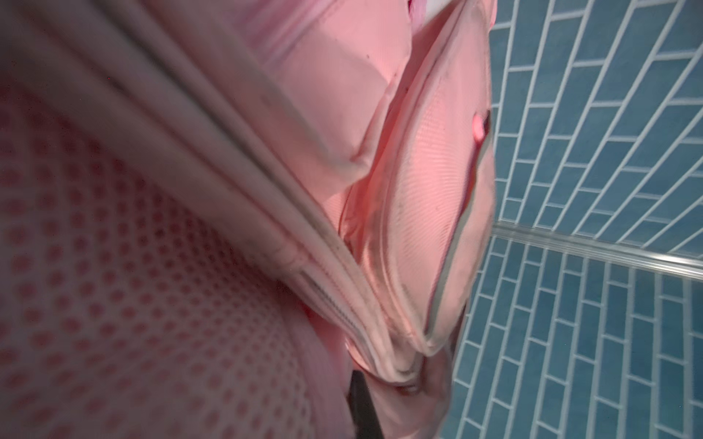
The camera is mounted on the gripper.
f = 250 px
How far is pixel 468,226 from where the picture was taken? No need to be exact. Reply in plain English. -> Its depth is about 7 in.
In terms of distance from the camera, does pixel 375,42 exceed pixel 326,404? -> Yes
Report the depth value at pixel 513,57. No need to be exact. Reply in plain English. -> 16 in.
